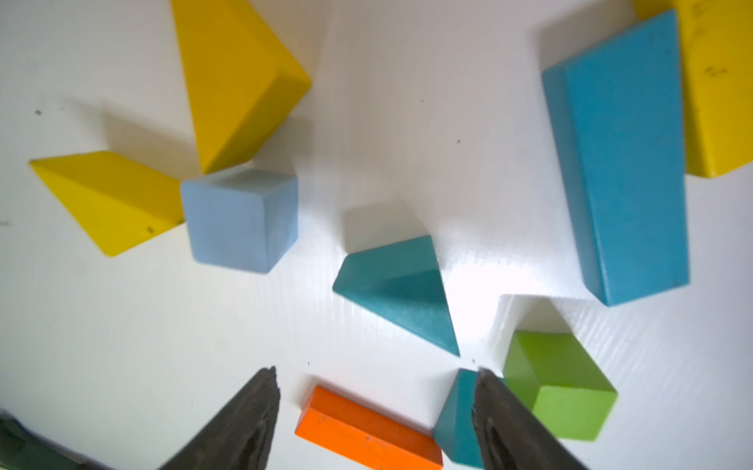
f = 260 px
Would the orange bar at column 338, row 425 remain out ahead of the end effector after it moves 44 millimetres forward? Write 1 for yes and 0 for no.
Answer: 0
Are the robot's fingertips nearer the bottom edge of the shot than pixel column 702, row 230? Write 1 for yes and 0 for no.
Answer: 1.
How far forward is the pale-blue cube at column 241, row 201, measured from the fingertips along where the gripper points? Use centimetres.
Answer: 2.1 centimetres or so.
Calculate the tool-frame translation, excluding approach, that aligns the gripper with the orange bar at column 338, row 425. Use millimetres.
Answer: The alignment correction needed for the orange bar at column 338, row 425 in the end effector's frame is 21 millimetres left and 74 millimetres down.
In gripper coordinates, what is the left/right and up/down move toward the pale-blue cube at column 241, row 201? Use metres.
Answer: Move the gripper 0.045 metres left and 0.057 metres up.
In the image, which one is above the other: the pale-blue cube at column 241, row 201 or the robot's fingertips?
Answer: In the image, the pale-blue cube at column 241, row 201 is above the robot's fingertips.
